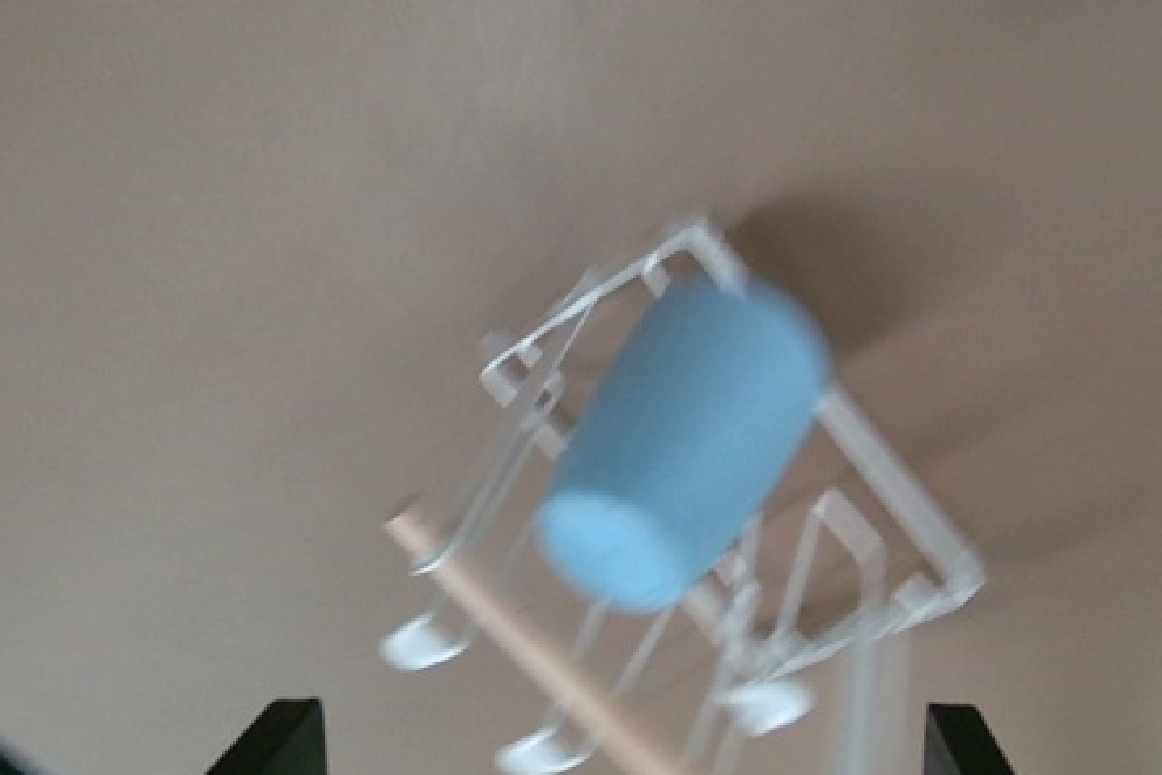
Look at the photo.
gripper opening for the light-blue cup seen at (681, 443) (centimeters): 6.9
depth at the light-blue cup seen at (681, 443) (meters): 0.323
